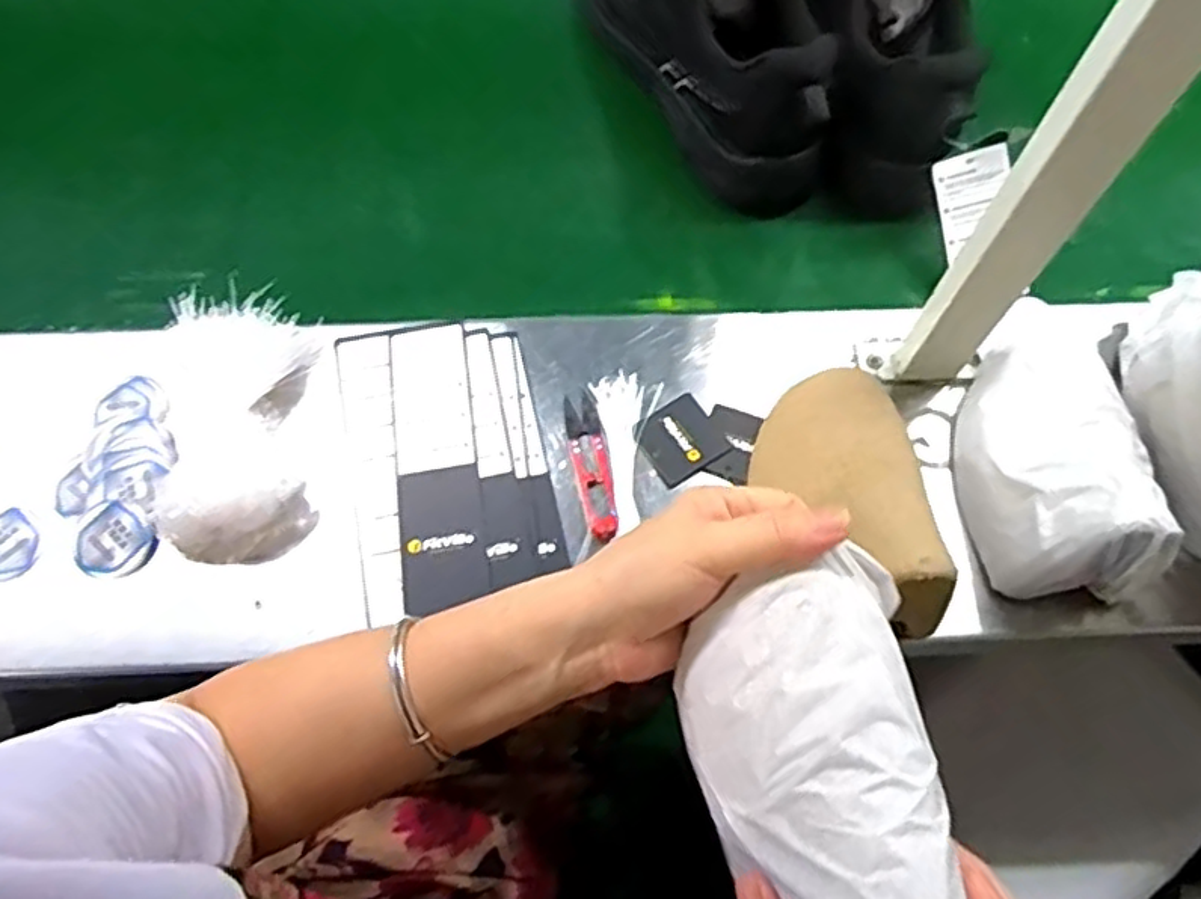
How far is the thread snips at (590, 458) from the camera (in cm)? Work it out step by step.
Endpoints: (581, 392), (610, 540)
True size ≈ 9.8 cm
Apparent size = sqrt((610 - 581)^2 + (540 - 392)^2) = 151 px
Focal length ≈ 850 px
Depth = focal length * true size / apparent size = 850 * 9.8 / 151 = 55.2 cm
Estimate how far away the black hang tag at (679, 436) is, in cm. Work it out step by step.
Endpoints: (649, 463), (709, 418)
True size ≈ 4.9 cm
Apparent size = sqrt((709 - 649)^2 + (463 - 418)^2) = 75 px
Depth = focal length * true size / apparent size = 850 * 4.9 / 75 = 55.5 cm
